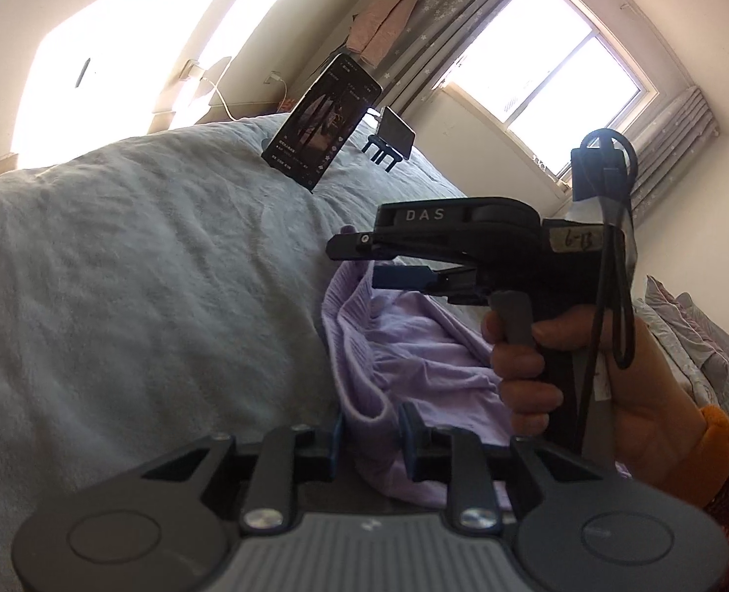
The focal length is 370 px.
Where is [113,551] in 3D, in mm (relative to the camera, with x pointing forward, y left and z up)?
(40, 44, -42)

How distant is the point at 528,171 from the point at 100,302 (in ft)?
9.544

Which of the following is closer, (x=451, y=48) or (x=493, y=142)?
(x=451, y=48)

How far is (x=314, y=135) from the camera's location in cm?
39.5

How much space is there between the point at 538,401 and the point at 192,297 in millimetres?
177

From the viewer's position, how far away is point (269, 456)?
0.264 ft

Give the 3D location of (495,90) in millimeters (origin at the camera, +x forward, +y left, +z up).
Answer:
(2329, -962, 1565)

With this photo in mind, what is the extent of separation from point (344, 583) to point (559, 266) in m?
0.173

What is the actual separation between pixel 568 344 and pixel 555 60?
3.042m

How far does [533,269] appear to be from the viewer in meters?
0.179

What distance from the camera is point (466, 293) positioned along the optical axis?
0.257 meters

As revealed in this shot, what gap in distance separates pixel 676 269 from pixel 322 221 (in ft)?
9.155

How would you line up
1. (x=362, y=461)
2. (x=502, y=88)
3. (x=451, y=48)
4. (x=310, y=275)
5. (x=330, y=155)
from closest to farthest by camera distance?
(x=362, y=461) → (x=310, y=275) → (x=330, y=155) → (x=451, y=48) → (x=502, y=88)

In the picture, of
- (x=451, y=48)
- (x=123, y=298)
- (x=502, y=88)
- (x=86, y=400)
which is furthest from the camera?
(x=502, y=88)

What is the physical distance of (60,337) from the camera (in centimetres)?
8.8

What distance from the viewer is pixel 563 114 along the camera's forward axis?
2373 millimetres

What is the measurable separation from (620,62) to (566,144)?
97.4 cm

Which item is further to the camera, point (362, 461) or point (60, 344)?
point (362, 461)

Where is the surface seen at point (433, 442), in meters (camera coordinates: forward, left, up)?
(0.097, -0.020, -0.041)

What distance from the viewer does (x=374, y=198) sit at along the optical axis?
0.521 m

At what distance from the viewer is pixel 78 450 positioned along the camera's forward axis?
0.071m

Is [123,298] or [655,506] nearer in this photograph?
[655,506]

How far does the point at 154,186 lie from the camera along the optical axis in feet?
0.652
